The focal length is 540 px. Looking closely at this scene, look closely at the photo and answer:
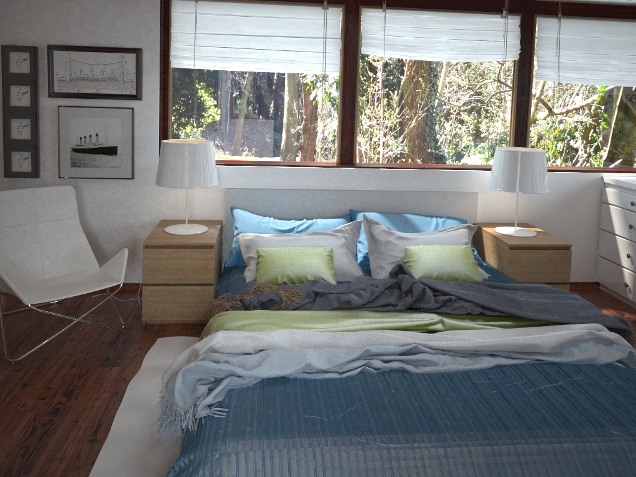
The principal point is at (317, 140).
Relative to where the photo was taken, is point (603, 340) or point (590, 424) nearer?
point (590, 424)

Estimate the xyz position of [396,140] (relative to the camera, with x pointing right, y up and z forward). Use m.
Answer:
(0.60, 0.00, 4.14)

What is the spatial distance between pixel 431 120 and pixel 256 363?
8.36ft

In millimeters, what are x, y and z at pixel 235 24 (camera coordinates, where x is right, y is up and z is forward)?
(-596, 838, 3927)

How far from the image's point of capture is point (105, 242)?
384 centimetres

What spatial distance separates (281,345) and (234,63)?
2225 mm

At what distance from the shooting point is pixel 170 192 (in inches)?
152

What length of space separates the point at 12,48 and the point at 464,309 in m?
3.26

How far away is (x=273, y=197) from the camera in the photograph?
3.90m

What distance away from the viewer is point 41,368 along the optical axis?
274 centimetres

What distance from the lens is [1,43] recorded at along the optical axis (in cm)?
367

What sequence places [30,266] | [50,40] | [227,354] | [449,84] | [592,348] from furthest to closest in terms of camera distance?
[449,84] → [50,40] → [30,266] → [592,348] → [227,354]

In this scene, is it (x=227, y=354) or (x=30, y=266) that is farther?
(x=30, y=266)

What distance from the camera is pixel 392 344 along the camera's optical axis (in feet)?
7.56

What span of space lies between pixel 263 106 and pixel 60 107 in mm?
1393

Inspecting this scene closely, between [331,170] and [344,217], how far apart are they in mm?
353

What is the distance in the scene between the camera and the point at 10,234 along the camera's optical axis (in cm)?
321

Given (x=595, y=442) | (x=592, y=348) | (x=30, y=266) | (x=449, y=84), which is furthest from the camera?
(x=449, y=84)

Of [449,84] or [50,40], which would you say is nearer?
[50,40]

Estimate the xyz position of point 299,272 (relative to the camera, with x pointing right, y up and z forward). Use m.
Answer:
(-0.11, -0.76, 3.11)

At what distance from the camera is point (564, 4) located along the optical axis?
4.18m

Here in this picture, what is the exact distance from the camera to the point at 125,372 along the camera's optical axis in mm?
2733

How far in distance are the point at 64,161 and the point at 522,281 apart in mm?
3174
